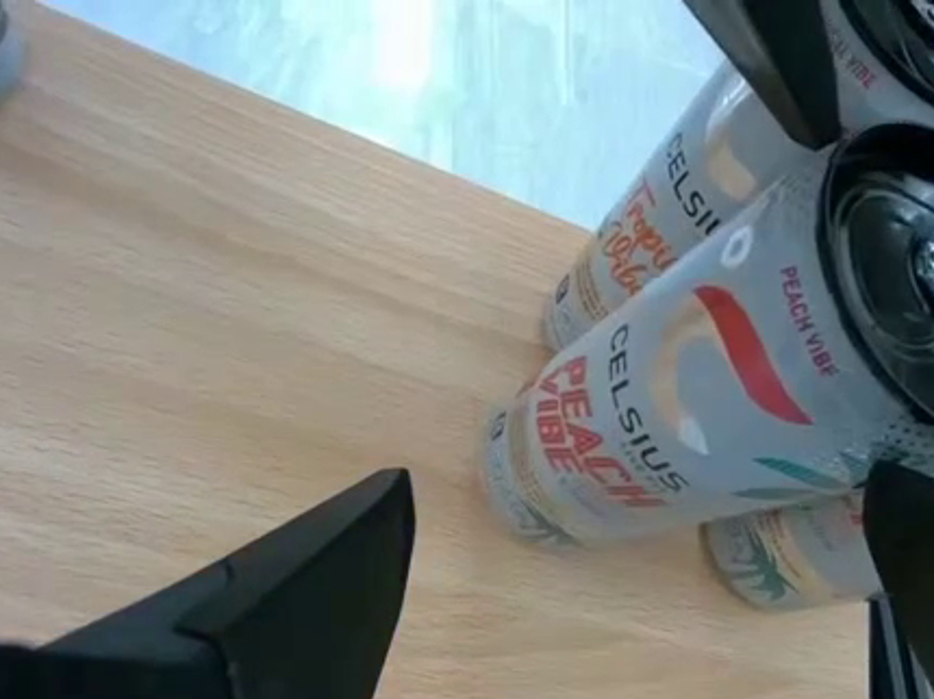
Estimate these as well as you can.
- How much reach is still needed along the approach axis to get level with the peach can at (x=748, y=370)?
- Estimated 0.026m.
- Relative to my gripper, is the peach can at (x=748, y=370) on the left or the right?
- Pretty sure it's right.
